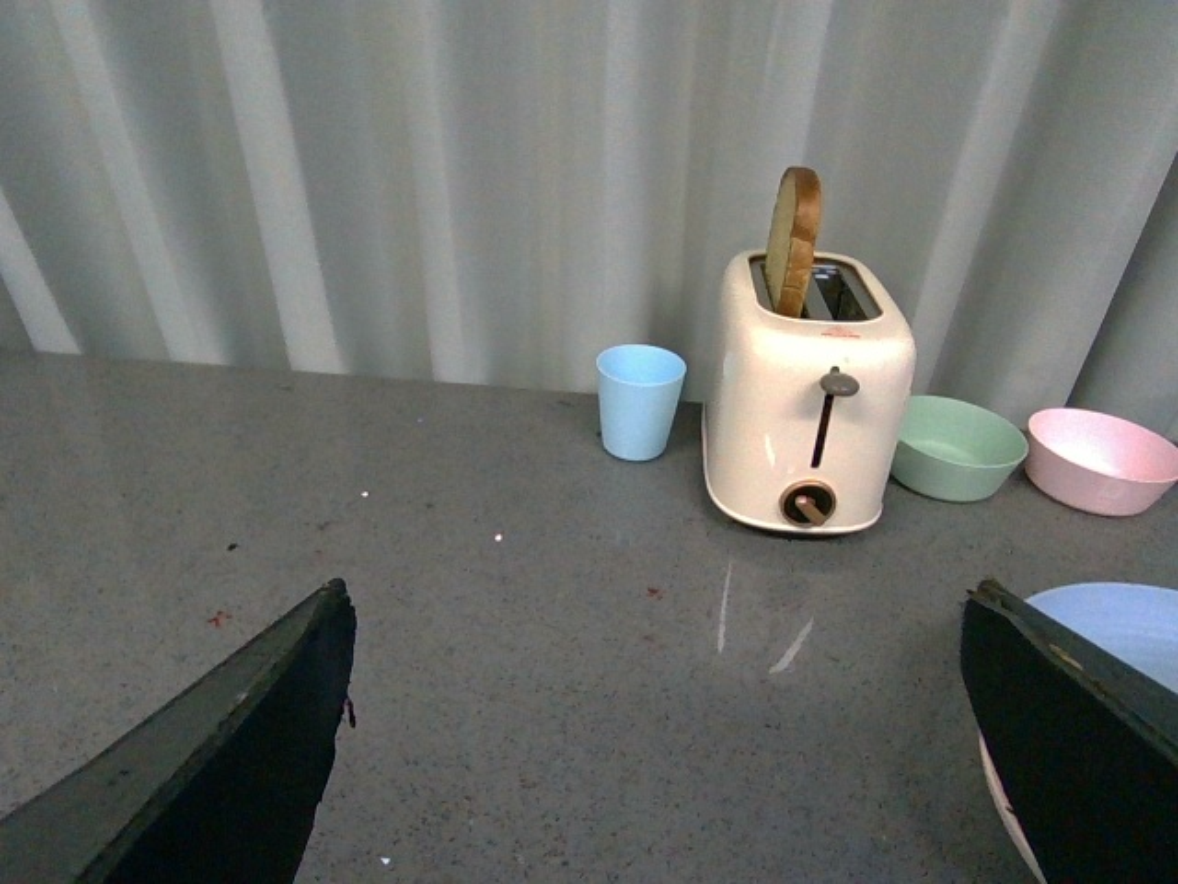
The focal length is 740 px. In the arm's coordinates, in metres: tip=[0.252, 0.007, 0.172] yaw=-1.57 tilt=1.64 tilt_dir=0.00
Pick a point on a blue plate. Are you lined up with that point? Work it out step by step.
Blue plate: at (1123, 638)
Where the gripper would land if lowered vertically: below the picture
Error right in the picture ≈ 0.305 m
Error up in the picture ≈ 0.243 m
Picture right, in the arm's axes = (cos(yaw), sin(yaw)) = (cos(-1.57), sin(-1.57)) = (0.001, -1.000)
Picture up, in the arm's axes = (-sin(yaw), cos(yaw)) = (1.000, 0.001)
Move = error right × picture right + error up × picture up = 0.305 × (0.001, -1.000) + 0.243 × (1.000, 0.001) = (0.243, -0.305) m
Target = tip + move = (0.252, 0.007) + (0.243, -0.305) = (0.495, -0.298) m
Distance to move = √(0.243² + (-0.305)²) = 0.390 m
Lined up (within 0.02 m)? 0.390 ≥ 0.02, so no
